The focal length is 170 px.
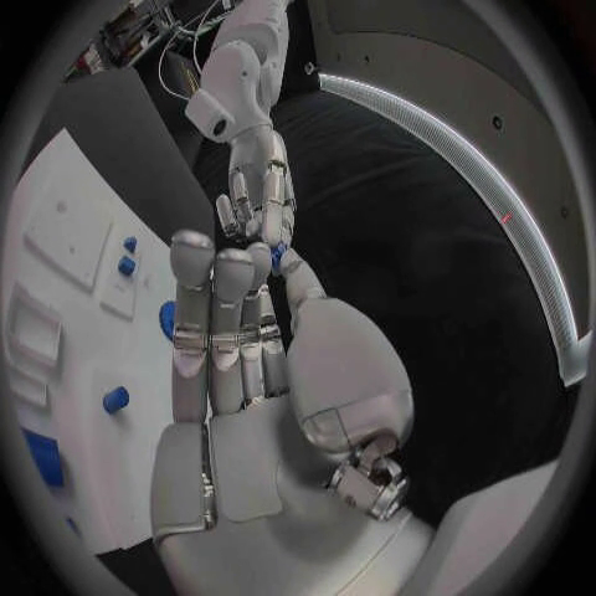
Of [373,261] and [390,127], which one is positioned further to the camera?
[390,127]

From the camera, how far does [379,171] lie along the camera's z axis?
32.81 inches

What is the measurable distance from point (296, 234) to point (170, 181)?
560 millimetres

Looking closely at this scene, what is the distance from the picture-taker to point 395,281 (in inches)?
25.41

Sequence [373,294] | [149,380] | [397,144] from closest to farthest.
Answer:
1. [149,380]
2. [373,294]
3. [397,144]

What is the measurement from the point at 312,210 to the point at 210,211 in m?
0.49

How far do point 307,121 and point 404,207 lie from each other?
1.01 meters

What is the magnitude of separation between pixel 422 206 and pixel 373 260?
17.90 inches

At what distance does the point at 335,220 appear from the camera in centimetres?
78.4

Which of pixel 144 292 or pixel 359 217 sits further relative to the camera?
pixel 359 217

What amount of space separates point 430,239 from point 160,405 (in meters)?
1.07

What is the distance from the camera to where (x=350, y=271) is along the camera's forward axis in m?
0.70

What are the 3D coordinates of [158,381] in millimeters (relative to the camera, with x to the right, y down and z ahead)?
(-195, 99, 185)

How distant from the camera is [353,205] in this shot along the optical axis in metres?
0.79

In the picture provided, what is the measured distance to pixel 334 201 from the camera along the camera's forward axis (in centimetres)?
81.8

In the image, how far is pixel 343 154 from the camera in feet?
3.02

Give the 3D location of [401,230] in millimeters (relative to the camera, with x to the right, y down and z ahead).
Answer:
(540, -262, 710)

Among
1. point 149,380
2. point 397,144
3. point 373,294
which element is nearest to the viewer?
point 149,380

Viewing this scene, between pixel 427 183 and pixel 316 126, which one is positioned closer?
pixel 427 183

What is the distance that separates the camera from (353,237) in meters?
0.74

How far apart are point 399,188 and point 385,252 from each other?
39.6 cm

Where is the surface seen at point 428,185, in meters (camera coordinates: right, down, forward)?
(0.843, -0.550, 0.751)

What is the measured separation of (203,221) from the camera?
525 millimetres
